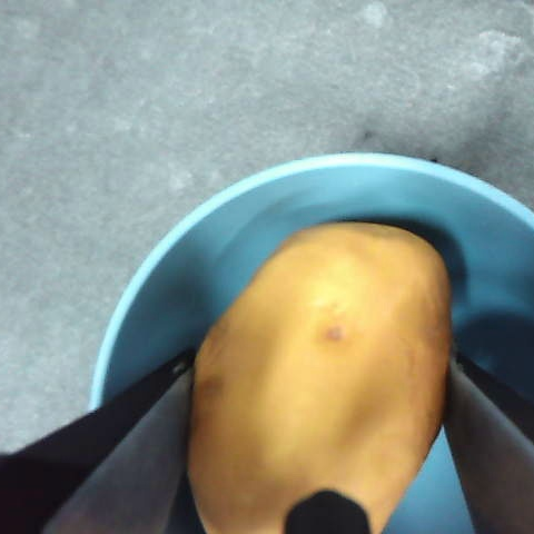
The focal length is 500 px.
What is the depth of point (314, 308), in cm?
10.3
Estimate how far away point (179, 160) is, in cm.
17.7
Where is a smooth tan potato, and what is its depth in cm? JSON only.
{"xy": [322, 375], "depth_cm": 9.8}
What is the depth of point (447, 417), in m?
0.120
